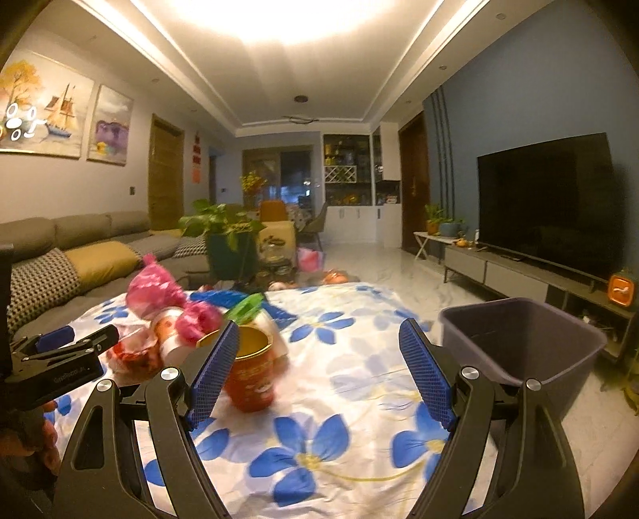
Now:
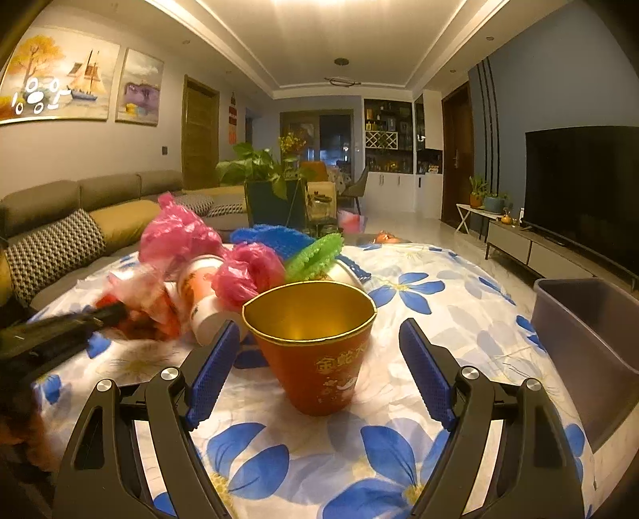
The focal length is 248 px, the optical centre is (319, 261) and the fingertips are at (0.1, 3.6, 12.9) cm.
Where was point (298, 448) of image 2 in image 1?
[235, 430]
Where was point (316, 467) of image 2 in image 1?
[245, 441]
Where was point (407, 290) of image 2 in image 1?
[322, 326]
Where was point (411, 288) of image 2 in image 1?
[326, 325]
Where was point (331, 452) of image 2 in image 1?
[255, 432]
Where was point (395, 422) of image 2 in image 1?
[294, 414]
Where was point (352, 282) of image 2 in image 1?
[267, 325]
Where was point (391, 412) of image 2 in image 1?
[293, 408]
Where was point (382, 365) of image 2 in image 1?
[293, 380]
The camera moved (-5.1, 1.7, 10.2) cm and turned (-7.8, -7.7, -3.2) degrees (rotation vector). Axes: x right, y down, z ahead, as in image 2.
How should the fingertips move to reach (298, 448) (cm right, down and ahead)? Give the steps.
Same point in image 1: (235, 430)
Lens distortion: too large to triangulate
Estimated depth ≈ 12.4 cm
Right of the camera ≈ -1.3 cm
Down from the camera ≈ 11.9 cm
From the fingertips = (right, down, depth) − fingertips = (-1.3, 11.9, 12.4) − (0.1, 3.6, 12.9) = (-1.4, 8.3, -0.5) cm
Between the fingers? no
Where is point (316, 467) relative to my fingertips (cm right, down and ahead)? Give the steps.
Same point in image 1: (245, 441)
Lens distortion: large, but it mostly cancels out here
With the camera's turn undone = (245, 441) rotated by (7.8, 7.7, 3.2) degrees = (277, 386)
Parallax in y = 386 − 467 = -81 px
Pixels from centre = 386 − 261 = 125 px
Depth = (focal length × move down − pixels from centre × move ahead) / parallax = (248 × 1.7 − 125 × 10.2) / (-81) = (421.6 − 1275) / (-81) = -853.4 / (-81) = 10.5 cm
Right of the camera ≈ -0.2 cm
Down from the camera ≈ 11.8 cm
From the fingertips = (right, down, depth) − fingertips = (-0.2, 11.8, 10.5) − (0.1, 3.6, 12.9) = (-0.3, 8.2, -2.4) cm
Between the fingers? no
